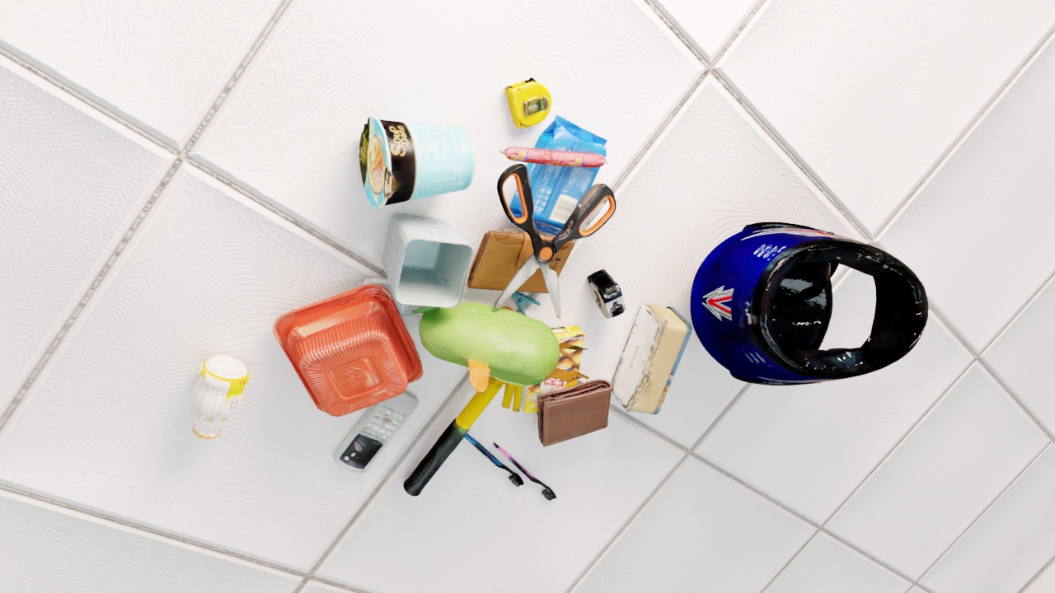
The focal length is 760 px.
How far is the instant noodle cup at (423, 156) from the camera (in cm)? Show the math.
Opposite edges: (359, 162), (474, 162)
True span: about 14.1 cm
Span in pixels = 474 - 359 = 115 px
Depth = focal length * true span / span in pixels = 760 * 14.1 / 115 = 93.2 cm
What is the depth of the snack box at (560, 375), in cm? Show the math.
Opposite edges: (575, 325), (536, 412)
True span: about 14.9 cm
Span in pixels = sqrt((575 - 536)^2 + (412 - 325)^2) = 95 px
Depth = focal length * true span / span in pixels = 760 * 14.9 / 95 = 119.2 cm
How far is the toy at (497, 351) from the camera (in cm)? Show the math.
Opposite edges: (421, 342), (559, 342)
True span: about 18.8 cm
Span in pixels = 559 - 421 = 138 px
Depth = focal length * true span / span in pixels = 760 * 18.8 / 138 = 103.5 cm
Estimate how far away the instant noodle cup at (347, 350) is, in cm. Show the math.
Opposite edges: (295, 372), (407, 329)
True span: about 16.2 cm
Span in pixels = sqrt((407 - 295)^2 + (372 - 329)^2) = 120 px
Depth = focal length * true span / span in pixels = 760 * 16.2 / 120 = 102.6 cm
